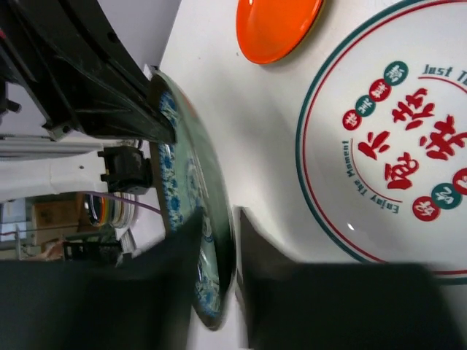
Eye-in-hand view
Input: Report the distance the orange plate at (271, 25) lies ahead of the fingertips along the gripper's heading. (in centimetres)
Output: 28.7
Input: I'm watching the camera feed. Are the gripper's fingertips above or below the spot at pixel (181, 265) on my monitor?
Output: above
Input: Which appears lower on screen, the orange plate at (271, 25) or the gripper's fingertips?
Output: the gripper's fingertips
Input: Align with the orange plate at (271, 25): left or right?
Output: right
